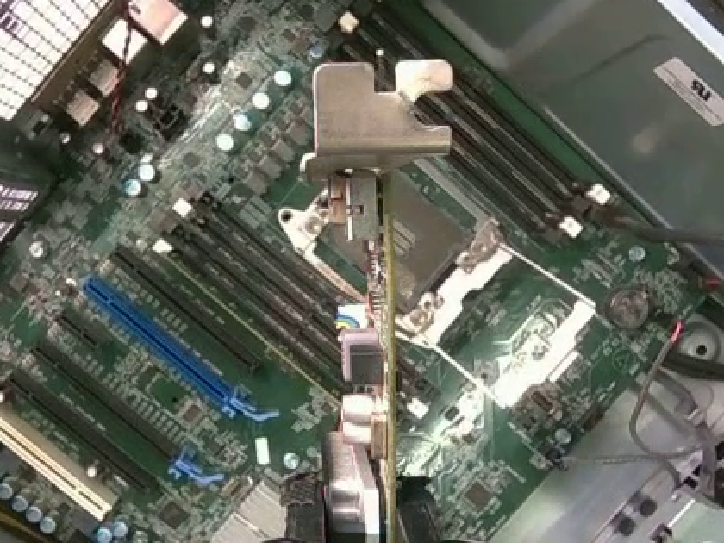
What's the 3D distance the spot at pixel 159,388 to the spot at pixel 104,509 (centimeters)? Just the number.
6.4

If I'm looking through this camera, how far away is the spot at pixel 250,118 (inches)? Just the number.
13.0

